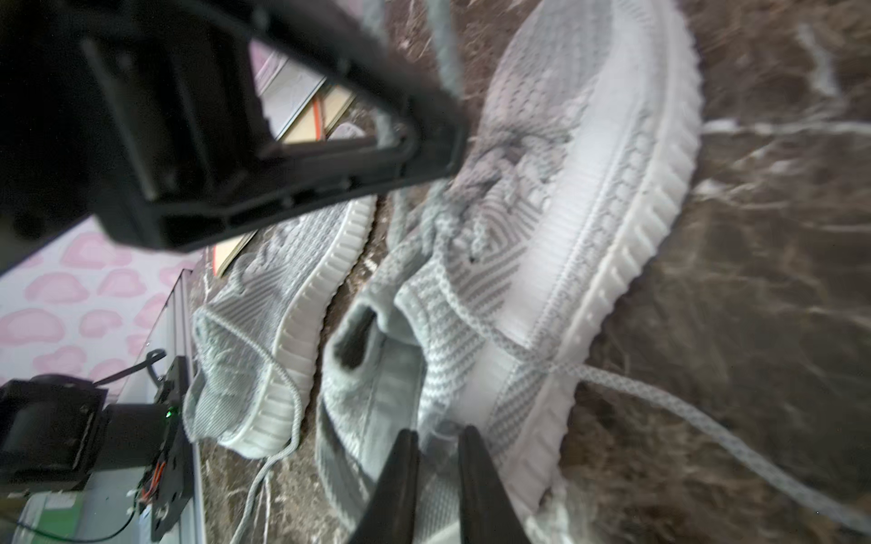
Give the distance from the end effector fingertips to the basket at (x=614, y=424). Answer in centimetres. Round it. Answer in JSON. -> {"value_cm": null}
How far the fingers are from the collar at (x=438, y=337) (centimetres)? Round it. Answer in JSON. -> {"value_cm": 3}
